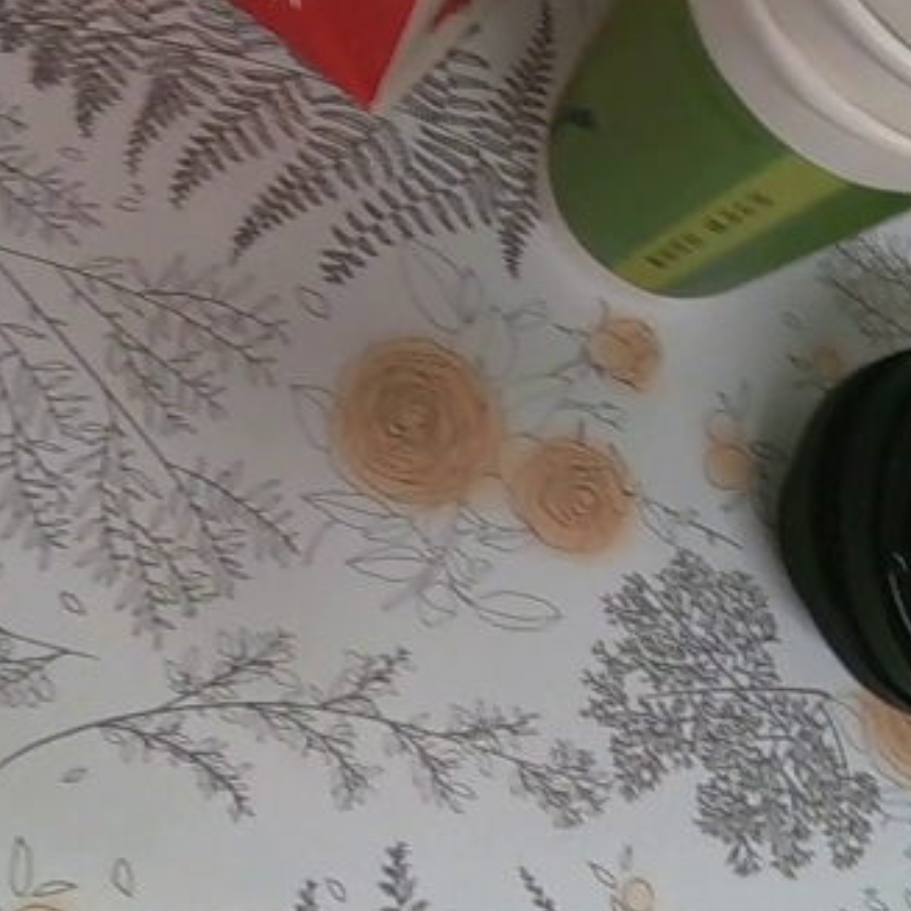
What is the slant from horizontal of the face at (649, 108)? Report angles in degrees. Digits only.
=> 85
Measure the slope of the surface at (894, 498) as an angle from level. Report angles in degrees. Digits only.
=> 38
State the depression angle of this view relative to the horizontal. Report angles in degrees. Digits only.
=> 70
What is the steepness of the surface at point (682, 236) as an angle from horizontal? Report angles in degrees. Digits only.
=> 84
